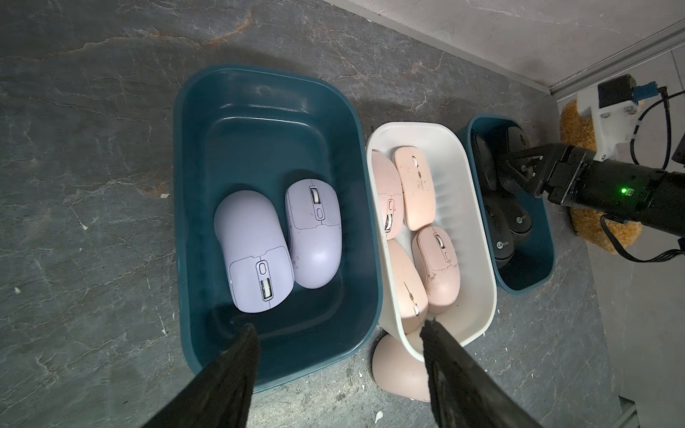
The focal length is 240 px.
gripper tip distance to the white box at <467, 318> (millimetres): 275
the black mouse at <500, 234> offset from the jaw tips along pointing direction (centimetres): 21.5
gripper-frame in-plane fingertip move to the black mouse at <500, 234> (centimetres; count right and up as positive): 21.9, -9.5
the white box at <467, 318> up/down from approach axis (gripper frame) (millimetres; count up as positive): -170
